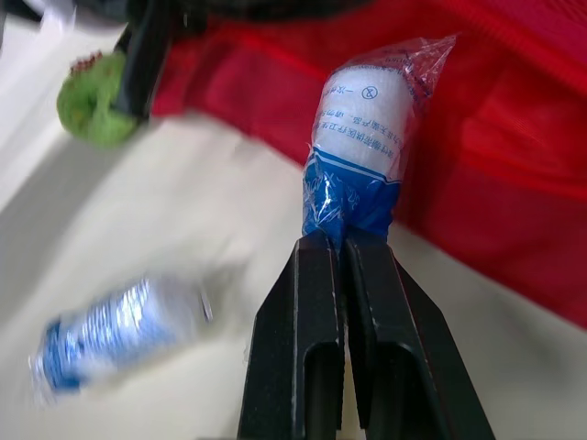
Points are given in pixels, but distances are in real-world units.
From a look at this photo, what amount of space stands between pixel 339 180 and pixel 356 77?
0.106 feet

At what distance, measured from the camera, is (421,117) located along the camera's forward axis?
112 millimetres

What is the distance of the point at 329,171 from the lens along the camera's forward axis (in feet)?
0.313

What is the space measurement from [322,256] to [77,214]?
21.6 cm

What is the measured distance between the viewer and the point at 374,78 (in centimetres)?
10.1

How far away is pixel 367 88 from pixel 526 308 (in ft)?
0.301

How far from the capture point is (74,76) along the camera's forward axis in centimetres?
22.2

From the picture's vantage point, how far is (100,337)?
14.5 centimetres

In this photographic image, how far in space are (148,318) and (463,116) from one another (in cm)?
14.2

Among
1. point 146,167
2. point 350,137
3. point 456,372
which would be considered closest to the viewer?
point 456,372

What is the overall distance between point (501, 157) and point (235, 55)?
135 mm

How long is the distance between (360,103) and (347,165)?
1.9 centimetres

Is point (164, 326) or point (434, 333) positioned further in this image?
point (164, 326)

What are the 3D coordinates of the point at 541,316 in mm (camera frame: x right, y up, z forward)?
(82, -32, 119)

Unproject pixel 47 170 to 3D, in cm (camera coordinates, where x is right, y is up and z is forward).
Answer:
(-18.2, 3.6, 25.9)

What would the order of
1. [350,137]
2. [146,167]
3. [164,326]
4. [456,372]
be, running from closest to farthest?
[456,372] < [350,137] < [164,326] < [146,167]

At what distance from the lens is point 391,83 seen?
0.332ft

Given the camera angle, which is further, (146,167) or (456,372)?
(146,167)

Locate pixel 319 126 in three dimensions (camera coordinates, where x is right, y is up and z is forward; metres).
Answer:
(0.007, 0.027, 0.105)

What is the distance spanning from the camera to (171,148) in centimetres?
21.7

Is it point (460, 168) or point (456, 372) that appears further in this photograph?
point (460, 168)

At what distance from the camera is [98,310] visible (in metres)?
0.151

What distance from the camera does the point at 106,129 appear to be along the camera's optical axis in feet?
0.719
